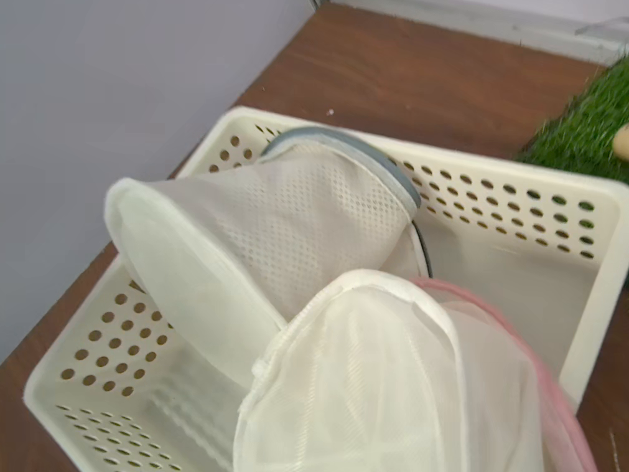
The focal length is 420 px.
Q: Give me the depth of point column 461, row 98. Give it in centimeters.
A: Around 38.9 centimeters.
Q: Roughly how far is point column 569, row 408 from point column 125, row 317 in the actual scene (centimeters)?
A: About 33.6 centimeters.
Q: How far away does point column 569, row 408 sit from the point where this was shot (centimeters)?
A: Approximately 14.5 centimeters.
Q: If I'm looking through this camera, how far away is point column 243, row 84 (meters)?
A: I'd say 0.638 meters.
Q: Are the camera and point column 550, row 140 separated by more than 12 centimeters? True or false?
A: True
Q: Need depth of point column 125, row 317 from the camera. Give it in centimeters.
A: I'd say 37.6 centimeters.
